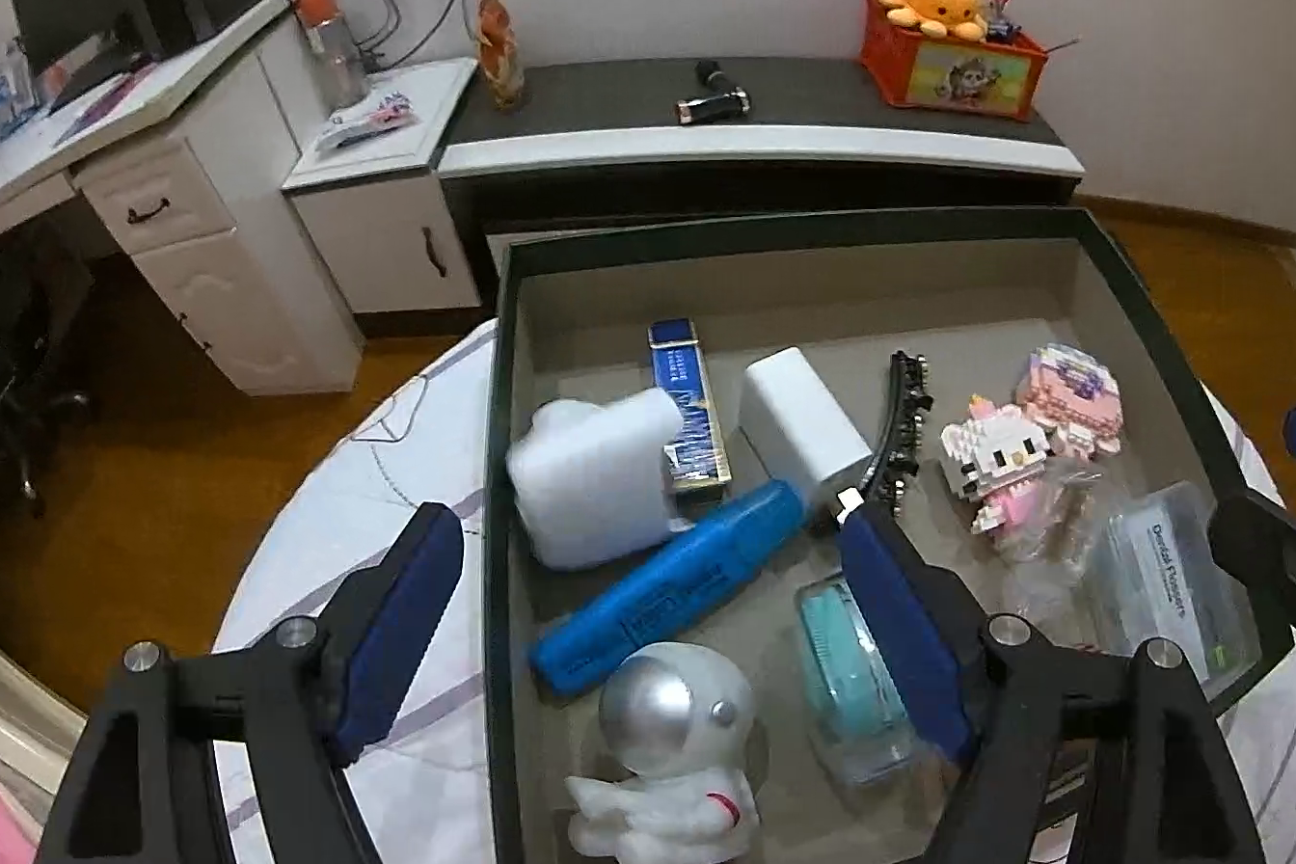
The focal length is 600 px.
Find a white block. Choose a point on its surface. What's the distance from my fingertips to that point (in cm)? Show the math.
Where the fingertips would meet: pixel (645, 506), depth ≈ 13.1 cm
White block: pixel (796, 428), depth ≈ 18.7 cm
Forward = object depth − fingertip depth = 18.7 − 13.1 = 5.6 cm
Right of the fingertips ≈ 4.9 cm
Down from the fingertips ≈ -1.0 cm
Straight-line distance = √(forward² + right² + down²) = √(5.6² + 4.9² + (-1.0)²) = 7.5 cm
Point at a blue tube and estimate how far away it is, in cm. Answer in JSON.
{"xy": [721, 553], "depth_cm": 18.2}
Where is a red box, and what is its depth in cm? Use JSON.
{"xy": [920, 70], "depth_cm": 90.1}
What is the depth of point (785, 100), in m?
0.971
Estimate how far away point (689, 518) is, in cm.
20.5
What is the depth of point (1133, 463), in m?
0.202
